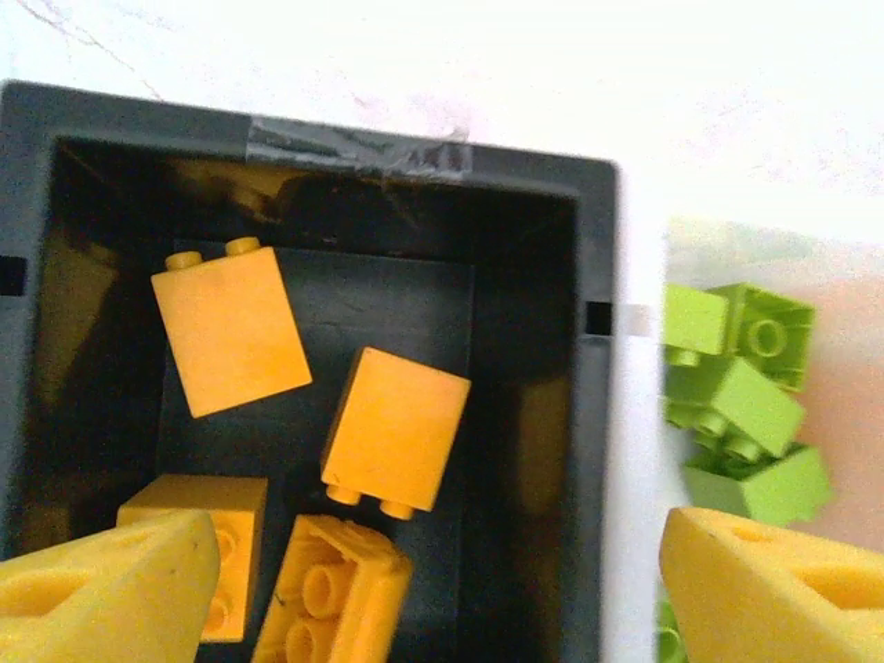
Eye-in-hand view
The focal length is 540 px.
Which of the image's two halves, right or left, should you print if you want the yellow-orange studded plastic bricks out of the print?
Right

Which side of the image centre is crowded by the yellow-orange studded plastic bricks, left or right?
Left

